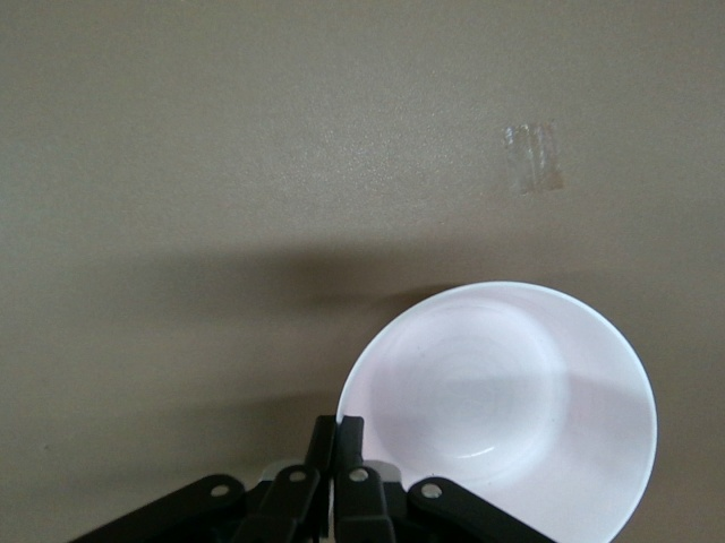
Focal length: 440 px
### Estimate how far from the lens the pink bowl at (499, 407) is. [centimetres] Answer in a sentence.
The distance from the camera to the pink bowl at (499, 407) is 19.8 centimetres.

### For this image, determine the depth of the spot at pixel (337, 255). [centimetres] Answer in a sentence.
The camera sees the spot at pixel (337, 255) at a depth of 19.1 centimetres.

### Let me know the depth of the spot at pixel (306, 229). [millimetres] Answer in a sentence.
In this image, the depth of the spot at pixel (306, 229) is roughly 189 millimetres.

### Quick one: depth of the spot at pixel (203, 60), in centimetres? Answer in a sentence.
The range from the camera to the spot at pixel (203, 60) is 17.8 centimetres.

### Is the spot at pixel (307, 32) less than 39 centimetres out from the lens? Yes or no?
yes

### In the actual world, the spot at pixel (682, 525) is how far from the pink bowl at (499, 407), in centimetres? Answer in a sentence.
The Euclidean distance from the spot at pixel (682, 525) to the pink bowl at (499, 407) measures 11.3 centimetres.

